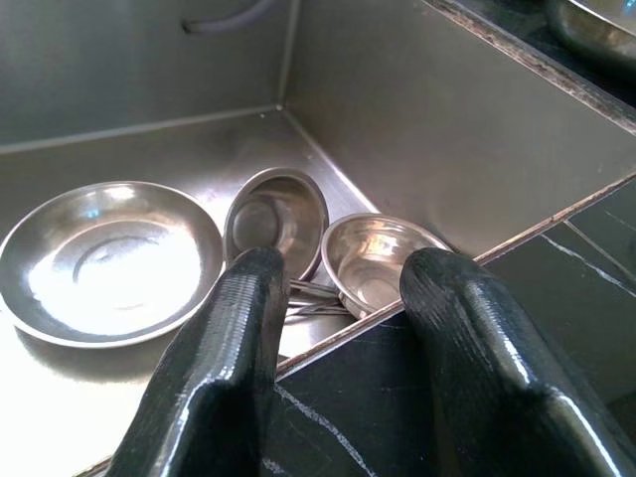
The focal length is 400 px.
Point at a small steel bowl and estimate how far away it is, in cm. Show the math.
Location: (279, 209)
Edge pixels: (230, 209), (323, 231)
Size in pixels = sqrt((323 - 230)^2 + (231 - 209)^2) = 96 px
Physical size ≈ 10.0 cm
Distance = focal length * physical size / size in pixels = 400 * 10.0 / 96 = 41.7 cm
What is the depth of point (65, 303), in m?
0.334
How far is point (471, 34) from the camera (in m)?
0.334
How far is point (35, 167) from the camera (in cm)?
42.1
